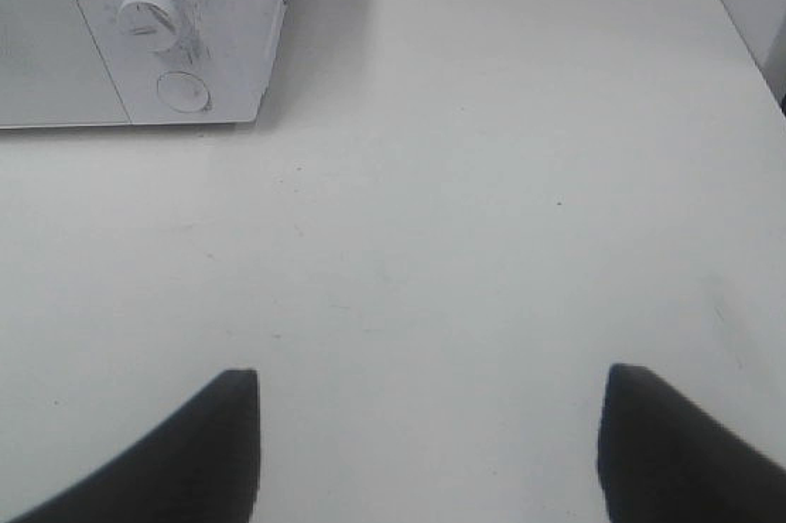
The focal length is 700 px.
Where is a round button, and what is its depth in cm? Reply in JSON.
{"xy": [183, 91], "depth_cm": 50.1}
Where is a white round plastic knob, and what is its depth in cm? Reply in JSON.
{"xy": [151, 21], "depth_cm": 44.1}
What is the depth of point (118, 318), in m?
0.431
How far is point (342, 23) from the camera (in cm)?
63.6
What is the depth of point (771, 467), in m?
0.086
